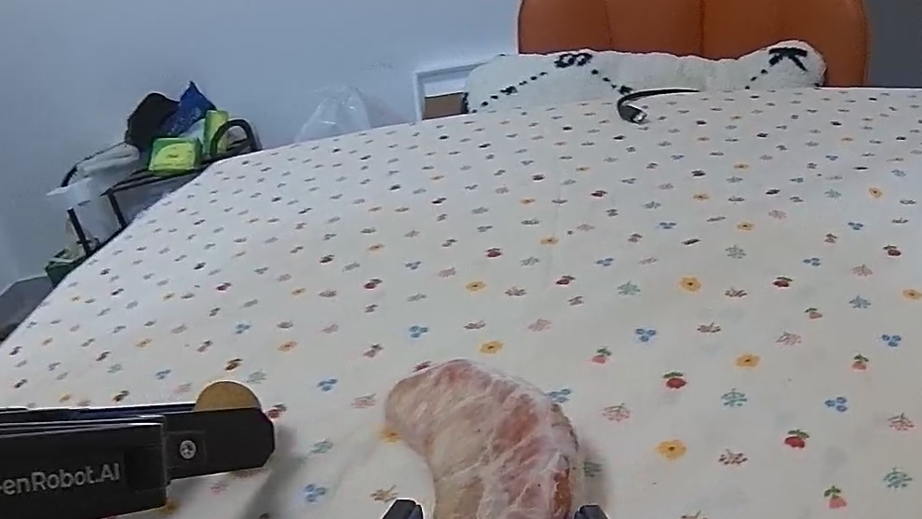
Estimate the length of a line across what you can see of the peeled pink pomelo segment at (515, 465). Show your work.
Actual size ~ 3.4 cm
Opposite edges: (436, 495), (576, 443)
Size in pixels = sqrt((576 - 436)**2 + (495 - 443)**2) = 149 px
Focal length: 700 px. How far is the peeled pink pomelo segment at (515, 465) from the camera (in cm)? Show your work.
Distance from the camera = focal length * actual size / size in pixels = 700 * 3.4 / 149 = 16.0 cm
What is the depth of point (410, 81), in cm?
171.4
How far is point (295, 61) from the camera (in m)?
1.713
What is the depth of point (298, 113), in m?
1.801
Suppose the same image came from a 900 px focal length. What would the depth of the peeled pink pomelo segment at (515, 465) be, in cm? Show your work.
Distance from the camera = focal length * actual size / size in pixels = 900 * 3.4 / 149 = 20.5 cm
